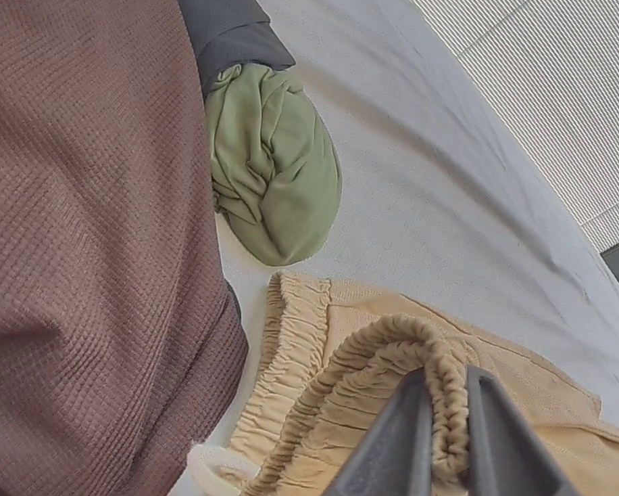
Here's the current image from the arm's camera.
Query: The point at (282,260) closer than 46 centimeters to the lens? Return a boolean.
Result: True
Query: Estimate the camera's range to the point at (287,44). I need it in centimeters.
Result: 31.2 centimeters.
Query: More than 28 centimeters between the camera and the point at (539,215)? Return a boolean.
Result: True
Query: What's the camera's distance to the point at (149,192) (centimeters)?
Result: 15.3 centimeters.
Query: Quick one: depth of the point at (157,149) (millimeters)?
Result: 159 millimeters.
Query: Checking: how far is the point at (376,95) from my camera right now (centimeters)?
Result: 38.8 centimeters.
